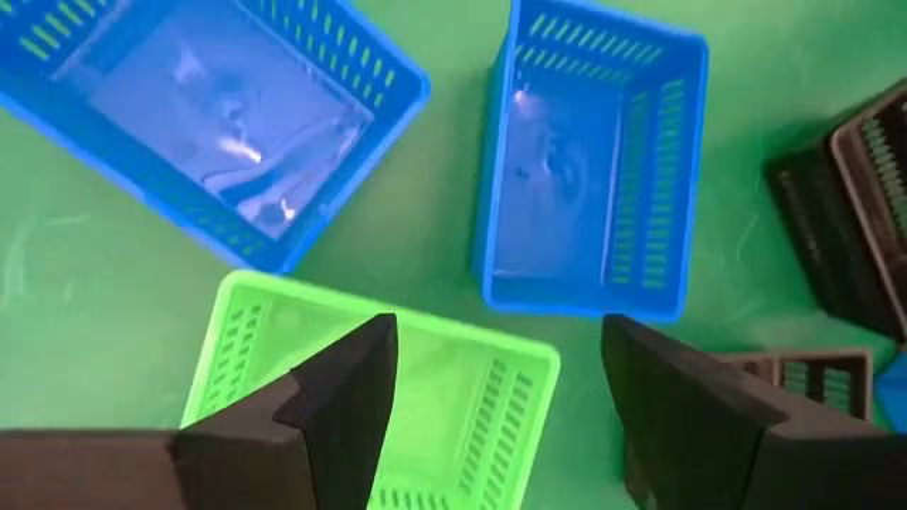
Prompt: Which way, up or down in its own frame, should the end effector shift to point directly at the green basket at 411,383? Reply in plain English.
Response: For pointing at the green basket at 411,383, the required vertical shift in gripper coordinates is down.

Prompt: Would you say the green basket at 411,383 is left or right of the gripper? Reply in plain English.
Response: With respect to the fingers, the green basket at 411,383 is located on the left.

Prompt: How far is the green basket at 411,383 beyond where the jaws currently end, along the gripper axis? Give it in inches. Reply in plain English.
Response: In the gripper's forward direction, the gap from the tips to the green basket at 411,383 measures 4.7 inches.

